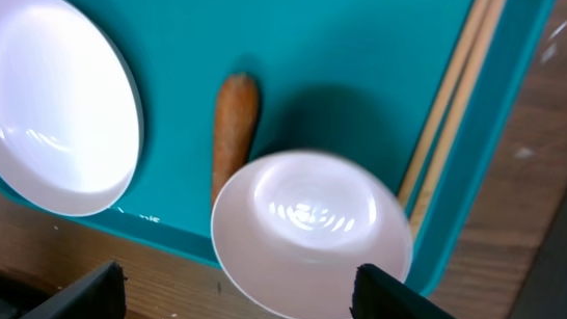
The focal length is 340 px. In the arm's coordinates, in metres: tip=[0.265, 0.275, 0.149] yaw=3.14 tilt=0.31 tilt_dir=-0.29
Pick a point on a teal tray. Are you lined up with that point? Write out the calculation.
Teal tray: pixel (341, 35)
Going straight down, the gripper lands at: (296, 156)
Error right in the image ≈ 0.017 m
Error up in the image ≈ 0.067 m
Image right, in the arm's axes = (cos(yaw), sin(yaw)) = (cos(3.14), sin(3.14)) = (-1.000, 0.002)
Image up, in the arm's axes = (-sin(yaw), cos(yaw)) = (-0.002, -1.000)
Move = error right · image right + error up · image up = 0.017 · (-1.000, 0.002) + 0.067 · (-0.002, -1.000) = (-0.017, -0.067) m
Goal = tip + move = (0.265, 0.275) + (-0.017, -0.067) = (0.248, 0.208) m
Distance to move = √((-0.017)² + (-0.067)²) = 0.069 m
Lined up (within 0.02 m)? 0.069 ≥ 0.02, so no
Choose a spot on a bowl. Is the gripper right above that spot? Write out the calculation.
Bowl: pixel (48, 97)
Going straight down, the gripper lands at: (296, 156)
Error right in the image ≈ -0.220 m
Error up in the image ≈ 0.017 m
Image right, in the arm's axes = (cos(yaw), sin(yaw)) = (cos(3.14), sin(3.14)) = (-1.000, 0.002)
Image up, in the arm's axes = (-sin(yaw), cos(yaw)) = (-0.002, -1.000)
Move = error right · image right + error up · image up = -0.220 · (-1.000, 0.002) + 0.017 · (-0.002, -1.000) = (0.220, -0.017) m
Goal = tip + move = (0.265, 0.275) + (0.220, -0.017) = (0.485, 0.258) m
Distance to move = √(0.220² + (-0.017)²) = 0.221 m
Lined up (within 0.02 m)? 0.221 ≥ 0.02, so no
